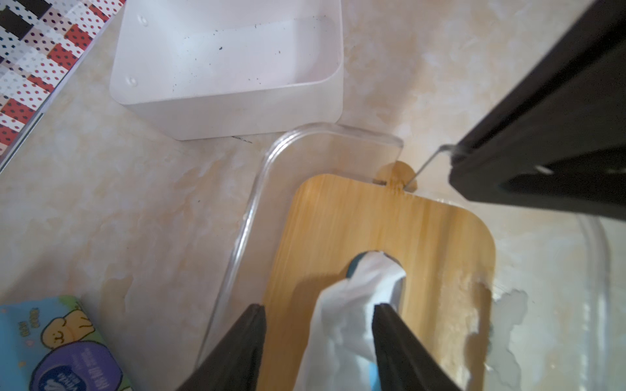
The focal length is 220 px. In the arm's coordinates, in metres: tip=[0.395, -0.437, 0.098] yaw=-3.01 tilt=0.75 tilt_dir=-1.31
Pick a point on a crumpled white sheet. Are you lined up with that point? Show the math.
Crumpled white sheet: at (352, 297)
Where the gripper would land if lowered straight down: (319, 312)
Offset right in the picture ≈ 0.016 m
Offset up in the picture ≈ 0.007 m
Picture right, in the arm's axes = (cos(yaw), sin(yaw)) = (cos(-3.01), sin(-3.01)) = (-0.991, -0.131)
Picture up, in the arm's axes = (-sin(yaw), cos(yaw)) = (0.131, -0.991)
Move = offset right · picture right + offset up · picture up = 0.016 · (-0.991, -0.131) + 0.007 · (0.131, -0.991) = (-0.015, -0.009) m
New position = tip + move = (0.395, -0.437) + (-0.015, -0.009) = (0.380, -0.446) m
Distance to move = √((-0.015)² + (-0.009)²) = 0.017 m
Lined up (within 0.02 m)? 0.017 < 0.02, so yes
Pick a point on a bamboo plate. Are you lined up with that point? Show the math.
Bamboo plate: at (423, 243)
Where the gripper would land if lowered straight down: (319, 312)
Offset right in the picture ≈ 0.053 m
Offset up in the picture ≈ 0.030 m
Picture right, in the arm's axes = (cos(yaw), sin(yaw)) = (cos(-3.01), sin(-3.01)) = (-0.991, -0.131)
Picture up, in the arm's axes = (-sin(yaw), cos(yaw)) = (0.131, -0.991)
Move = offset right · picture right + offset up · picture up = 0.053 · (-0.991, -0.131) + 0.030 · (0.131, -0.991) = (-0.049, -0.037) m
New position = tip + move = (0.395, -0.437) + (-0.049, -0.037) = (0.346, -0.474) m
Distance to move = √((-0.049)² + (-0.037)²) = 0.061 m
Lined up (within 0.02 m)? 0.061 ≥ 0.02, so no
